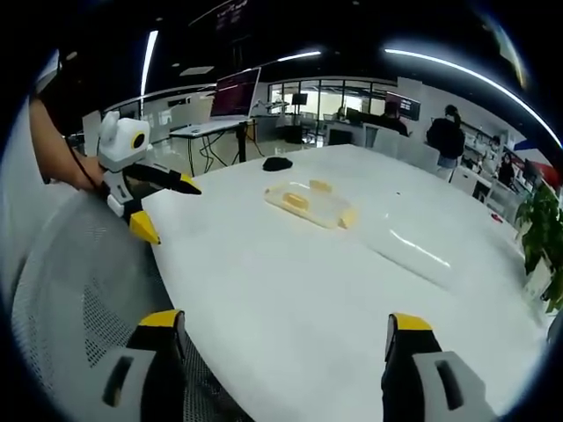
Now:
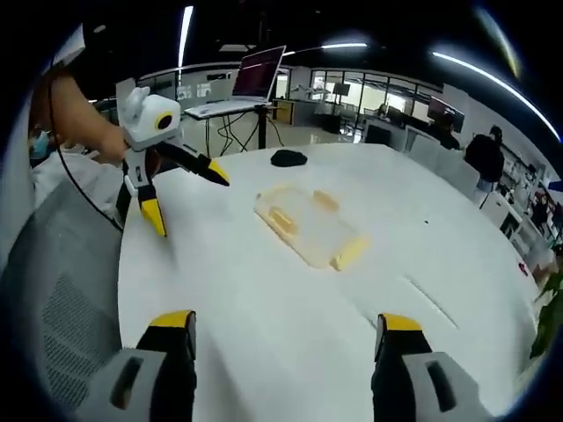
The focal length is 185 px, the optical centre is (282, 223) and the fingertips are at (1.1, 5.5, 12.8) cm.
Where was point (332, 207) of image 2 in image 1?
[326, 189]
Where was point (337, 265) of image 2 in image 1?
[344, 224]
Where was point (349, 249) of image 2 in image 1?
[348, 214]
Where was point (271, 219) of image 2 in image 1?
[285, 203]
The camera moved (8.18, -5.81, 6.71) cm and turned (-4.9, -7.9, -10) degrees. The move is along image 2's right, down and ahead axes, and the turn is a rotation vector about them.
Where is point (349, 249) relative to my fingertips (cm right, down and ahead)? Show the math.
In image 1: (348, 214)
Lens distortion: small
Without the rotation = (348, 214) rotated by (4.9, 7.9, 10) degrees = (381, 212)
Parallax in y = 212 - 249 = -37 px
Pixels from centre = 212 - 223 = -11 px
Depth = (focal length * move down - pixels from centre * move ahead) / parallax = (185 * (-5.81) - (-11) * 6.71) / (-37) = (-1074.85 - (-73.81)) / (-37) = -1001.04 / (-37) = 27.1 cm
Right of the camera ~ 10.3 cm
Down from the camera ~ 3.9 cm
From the fingertips = (right, down, depth) - fingertips = (10.3, 3.9, 27.1) - (1.1, 5.5, 12.8) = (9.2, -1.6, 14.3) cm
Would the fingertips close on that exact spot? no
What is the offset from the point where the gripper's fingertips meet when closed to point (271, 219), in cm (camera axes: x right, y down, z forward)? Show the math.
In image 1: (285, 203)
Lens distortion: small
Without the rotation = (285, 203) rotated by (4.9, 7.9, 10) degrees = (316, 190)
Parallax in x = 316 - 271 = 45 px
Pixels from centre = 316 - 282 = 34 px
Depth = (focal length * move right - pixels from centre * move ahead) / parallax = (185 * 8.18 - 34 * 6.71) / 45 = (1513.3 - 228.14) / 45 = 1285.16 / 45 = 28.6 cm
Right of the camera = (x - centre x) * depth / focal length = (271 - 282) * 28.6 / 185 = -1.7 cm
Down from the camera = (y - centre y) * depth / focal length = (219 - 223) * 28.6 / 185 = -0.6 cm
From the fingertips = (right, down, depth) - fingertips = (-1.7, -0.6, 28.6) - (1.1, 5.5, 12.8) = (-2.8, -6.1, 15.8) cm
Would the fingertips close on that exact spot? no
